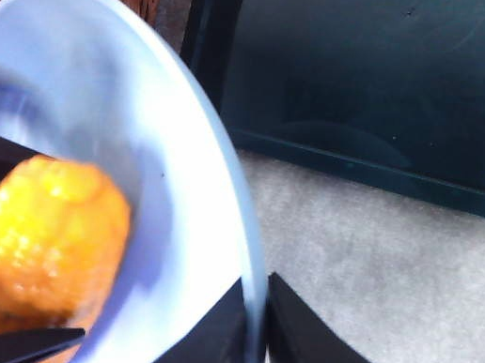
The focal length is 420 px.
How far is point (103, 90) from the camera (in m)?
0.15
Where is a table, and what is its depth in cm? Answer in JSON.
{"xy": [373, 270], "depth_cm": 20.4}
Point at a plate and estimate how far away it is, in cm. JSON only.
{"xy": [184, 138], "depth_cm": 13.0}
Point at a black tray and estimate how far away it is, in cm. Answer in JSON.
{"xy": [392, 72], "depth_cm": 20.3}
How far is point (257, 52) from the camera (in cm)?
24.7
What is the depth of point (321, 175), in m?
0.22
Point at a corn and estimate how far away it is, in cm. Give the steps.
Pixel: (43, 261)
Endpoints: (31, 329), (72, 162)
Apparent size = √((72 − 31)² + (329 − 162)²) = 172 px
True size ≈ 5.4 cm
Distance from the camera = focal length × true size / apparent size = 420 × 5.4 / 172 = 13.2 cm
